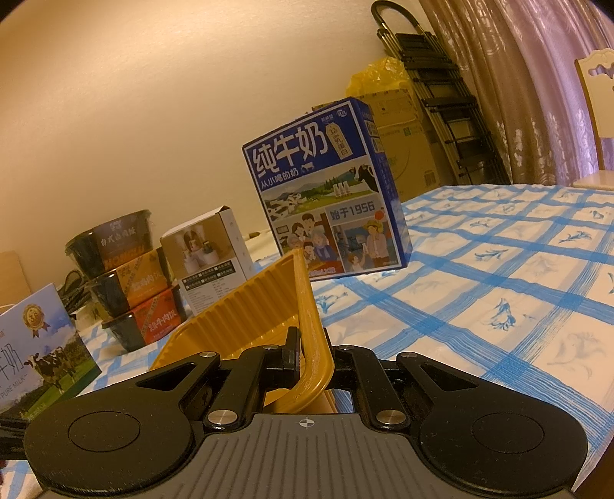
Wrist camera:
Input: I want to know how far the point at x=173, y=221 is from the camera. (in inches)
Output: 48.7
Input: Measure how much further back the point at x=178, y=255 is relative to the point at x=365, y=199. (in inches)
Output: 3.2
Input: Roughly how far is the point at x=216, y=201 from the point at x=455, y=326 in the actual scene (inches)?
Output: 48.3
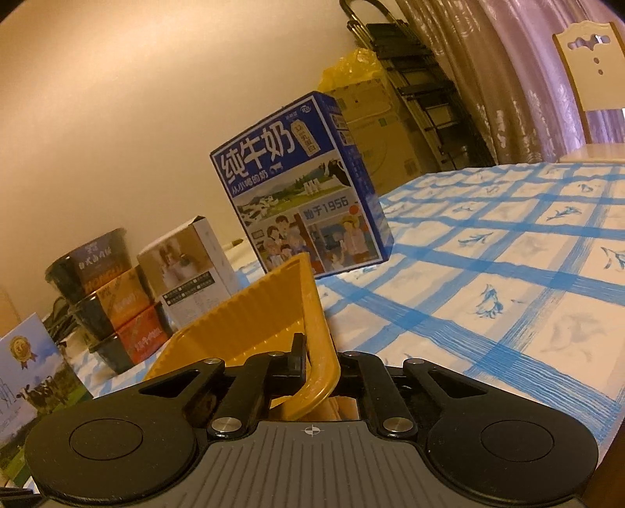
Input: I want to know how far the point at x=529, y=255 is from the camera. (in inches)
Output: 10.5
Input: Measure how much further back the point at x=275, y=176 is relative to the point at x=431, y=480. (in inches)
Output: 16.4
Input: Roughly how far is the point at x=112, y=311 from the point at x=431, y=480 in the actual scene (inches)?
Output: 23.3
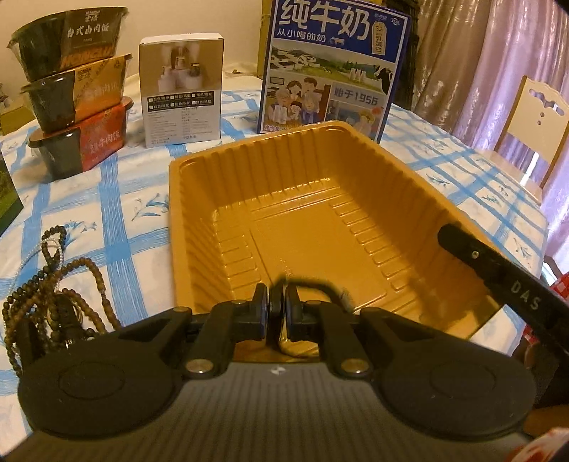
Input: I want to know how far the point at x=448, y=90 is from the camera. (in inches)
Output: 52.0
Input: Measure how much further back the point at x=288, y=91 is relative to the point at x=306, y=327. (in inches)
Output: 13.1
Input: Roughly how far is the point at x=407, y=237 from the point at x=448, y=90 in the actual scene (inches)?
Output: 68.9
